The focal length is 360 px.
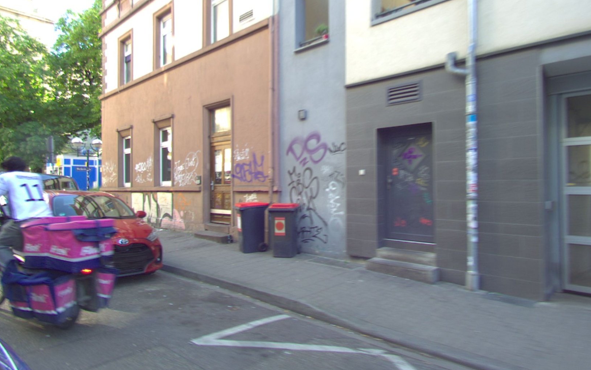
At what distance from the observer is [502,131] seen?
16.8 ft

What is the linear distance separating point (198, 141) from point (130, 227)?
469 cm

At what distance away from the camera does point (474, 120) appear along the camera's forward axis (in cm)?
519

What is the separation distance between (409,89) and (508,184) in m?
2.09

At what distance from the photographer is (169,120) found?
1144 centimetres

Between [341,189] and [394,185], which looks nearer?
[394,185]

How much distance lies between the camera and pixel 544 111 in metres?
4.83

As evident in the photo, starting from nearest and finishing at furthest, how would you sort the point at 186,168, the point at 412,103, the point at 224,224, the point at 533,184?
the point at 533,184 → the point at 412,103 → the point at 224,224 → the point at 186,168

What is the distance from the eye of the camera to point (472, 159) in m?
5.42

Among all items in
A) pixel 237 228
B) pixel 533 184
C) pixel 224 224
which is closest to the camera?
pixel 533 184

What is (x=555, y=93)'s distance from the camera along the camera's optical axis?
5332 mm

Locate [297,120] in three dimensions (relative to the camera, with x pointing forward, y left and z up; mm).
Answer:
(7846, -39, 1365)

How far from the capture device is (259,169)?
8526 mm

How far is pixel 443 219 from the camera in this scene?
5670 millimetres

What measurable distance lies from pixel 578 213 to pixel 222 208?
24.9 feet

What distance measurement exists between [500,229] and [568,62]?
8.02ft

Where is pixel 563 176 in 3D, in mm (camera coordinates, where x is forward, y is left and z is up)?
(5348, -3944, 125)

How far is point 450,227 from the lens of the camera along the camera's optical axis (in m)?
5.59

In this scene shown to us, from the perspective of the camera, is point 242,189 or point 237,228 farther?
point 242,189

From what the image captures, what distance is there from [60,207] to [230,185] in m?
5.71

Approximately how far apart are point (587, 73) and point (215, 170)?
8.22 meters

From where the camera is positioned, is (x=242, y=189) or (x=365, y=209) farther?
(x=242, y=189)

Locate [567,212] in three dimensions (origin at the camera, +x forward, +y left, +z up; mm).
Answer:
(5302, -3954, -395)
